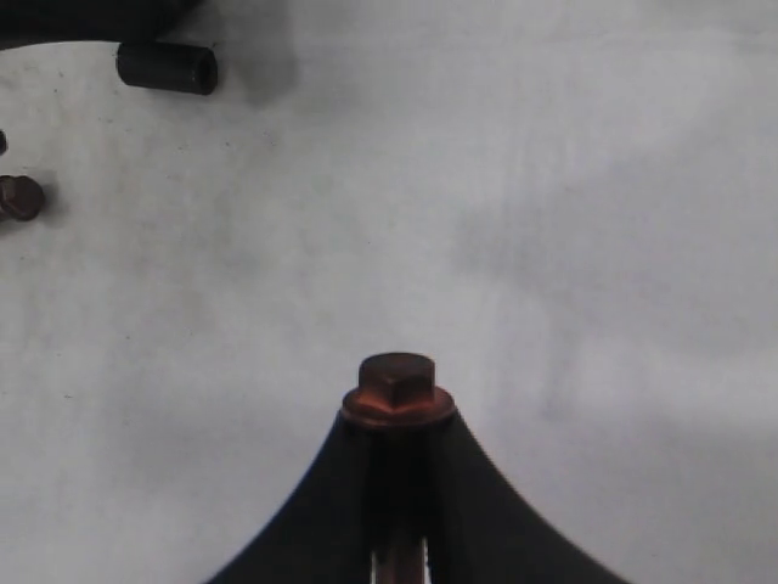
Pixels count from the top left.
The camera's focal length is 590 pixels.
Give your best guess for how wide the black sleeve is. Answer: The black sleeve is roughly 0.7 inches across.
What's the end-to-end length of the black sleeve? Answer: A ruler laid along the black sleeve would read about 1.5 inches.
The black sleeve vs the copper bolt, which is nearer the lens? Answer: Comparing how far the black sleeve and the copper bolt are from the camera, the nearer is the copper bolt.
